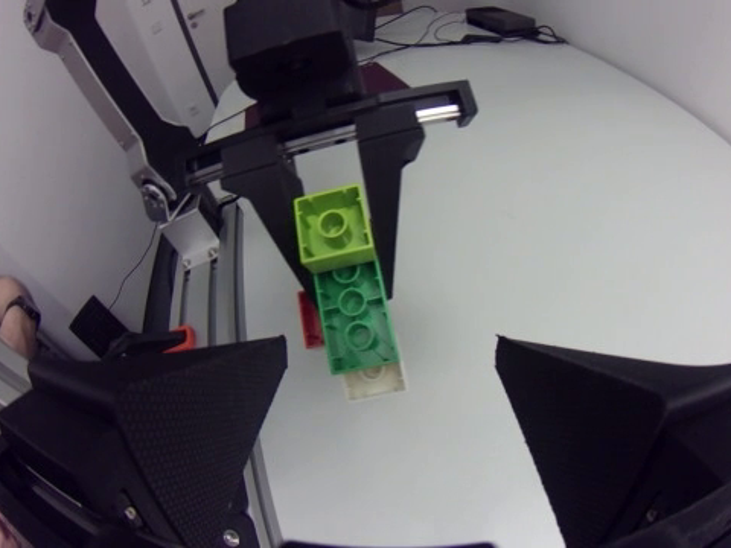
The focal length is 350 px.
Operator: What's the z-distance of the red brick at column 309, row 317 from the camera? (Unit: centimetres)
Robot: about 18.1 cm
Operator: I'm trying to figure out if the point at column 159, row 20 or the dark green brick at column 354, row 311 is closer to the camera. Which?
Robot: the dark green brick at column 354, row 311
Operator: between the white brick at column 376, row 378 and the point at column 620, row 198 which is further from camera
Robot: the point at column 620, row 198
